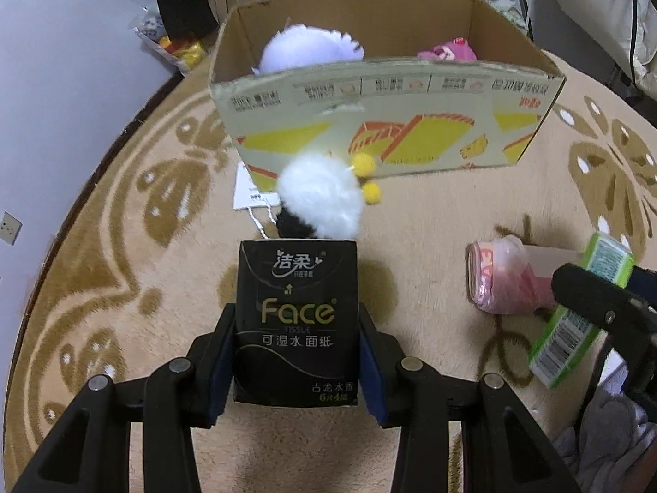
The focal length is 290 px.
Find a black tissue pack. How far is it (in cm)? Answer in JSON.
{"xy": [297, 289], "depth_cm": 10.2}
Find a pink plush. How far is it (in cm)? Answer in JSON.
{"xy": [456, 49], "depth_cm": 19.7}
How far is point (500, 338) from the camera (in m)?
0.149
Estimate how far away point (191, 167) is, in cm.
27.0
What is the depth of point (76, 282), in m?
0.235
